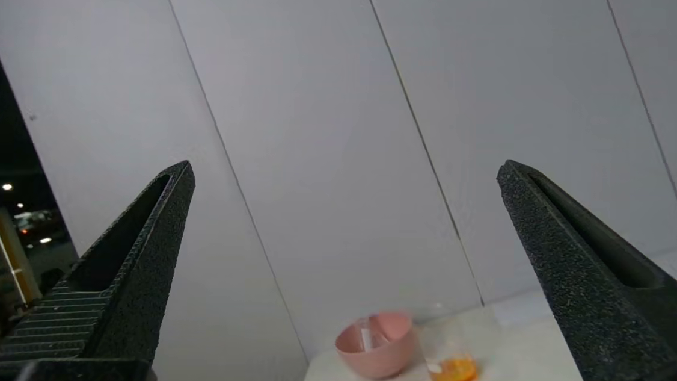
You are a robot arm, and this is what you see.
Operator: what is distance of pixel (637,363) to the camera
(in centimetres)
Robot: 7.1 cm
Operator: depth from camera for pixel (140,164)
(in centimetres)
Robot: 86.3 cm
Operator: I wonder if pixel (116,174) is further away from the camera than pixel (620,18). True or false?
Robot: True
